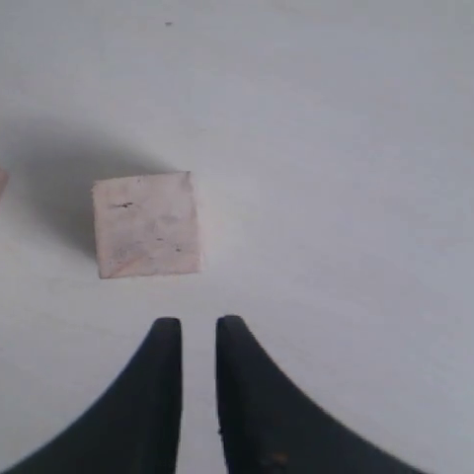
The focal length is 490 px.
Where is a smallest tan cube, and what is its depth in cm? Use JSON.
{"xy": [145, 214], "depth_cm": 18.4}
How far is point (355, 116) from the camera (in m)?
0.220
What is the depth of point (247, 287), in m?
0.218
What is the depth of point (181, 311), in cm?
22.0
